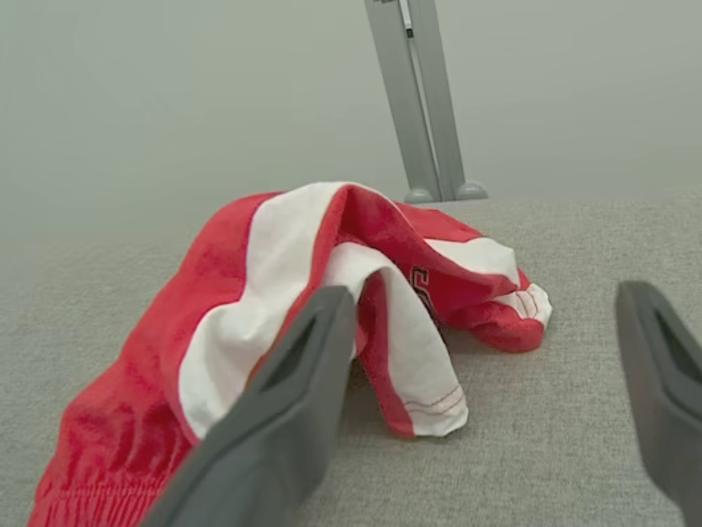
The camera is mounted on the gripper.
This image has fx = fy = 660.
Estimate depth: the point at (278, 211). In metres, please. Close to 0.25 metres.
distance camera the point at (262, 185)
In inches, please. About 35 inches.
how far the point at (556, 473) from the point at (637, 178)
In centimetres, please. 59 centimetres or so.
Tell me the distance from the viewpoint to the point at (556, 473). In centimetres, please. Close to 23 centimetres.
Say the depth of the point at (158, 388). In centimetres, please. The depth is 25 centimetres.
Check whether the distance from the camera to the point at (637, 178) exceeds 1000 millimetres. no
